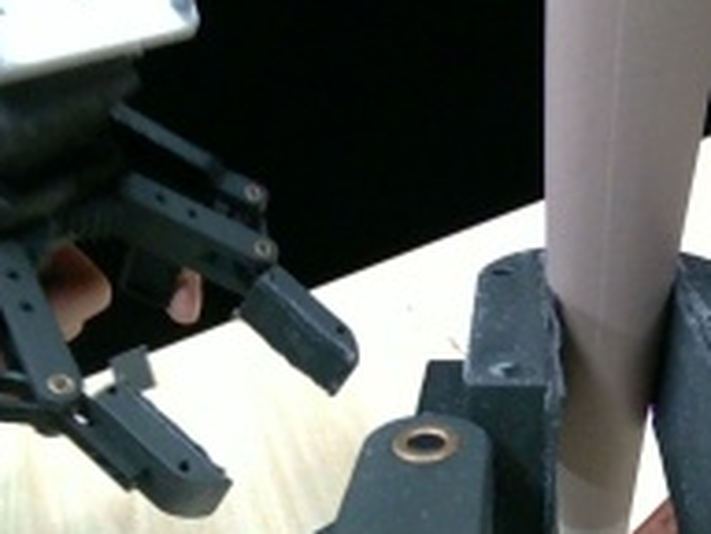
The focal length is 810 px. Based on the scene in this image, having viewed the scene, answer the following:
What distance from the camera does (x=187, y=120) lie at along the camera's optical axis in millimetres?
1152

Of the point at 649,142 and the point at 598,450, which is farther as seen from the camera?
the point at 598,450

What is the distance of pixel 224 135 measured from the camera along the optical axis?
1.18 metres

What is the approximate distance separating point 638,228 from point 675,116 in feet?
0.04

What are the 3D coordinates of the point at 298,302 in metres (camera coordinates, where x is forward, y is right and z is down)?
(0.259, -0.016, 0.011)

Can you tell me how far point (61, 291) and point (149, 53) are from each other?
0.88m

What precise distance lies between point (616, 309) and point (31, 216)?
0.20 metres

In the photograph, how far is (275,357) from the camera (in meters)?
0.51

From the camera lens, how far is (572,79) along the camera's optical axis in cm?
7.4

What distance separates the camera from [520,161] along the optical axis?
134.1 centimetres

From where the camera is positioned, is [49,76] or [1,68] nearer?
[1,68]

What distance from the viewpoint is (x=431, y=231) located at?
1.35 metres

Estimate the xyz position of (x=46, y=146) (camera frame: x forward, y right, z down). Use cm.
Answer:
(24.6, -8.4, -3.4)

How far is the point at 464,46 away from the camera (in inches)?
47.98

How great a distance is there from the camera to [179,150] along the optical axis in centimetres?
27.5

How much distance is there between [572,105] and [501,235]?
1.630 feet

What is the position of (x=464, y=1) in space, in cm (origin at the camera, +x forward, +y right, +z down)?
(118.7, 16.4, -39.5)

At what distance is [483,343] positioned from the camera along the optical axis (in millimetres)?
79

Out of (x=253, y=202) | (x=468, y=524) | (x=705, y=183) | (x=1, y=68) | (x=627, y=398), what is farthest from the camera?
(x=705, y=183)

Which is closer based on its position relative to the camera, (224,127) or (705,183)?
(705,183)

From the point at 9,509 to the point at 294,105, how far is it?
32.03 inches

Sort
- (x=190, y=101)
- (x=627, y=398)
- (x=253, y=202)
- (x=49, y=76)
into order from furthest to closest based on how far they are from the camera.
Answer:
(x=190, y=101)
(x=253, y=202)
(x=49, y=76)
(x=627, y=398)
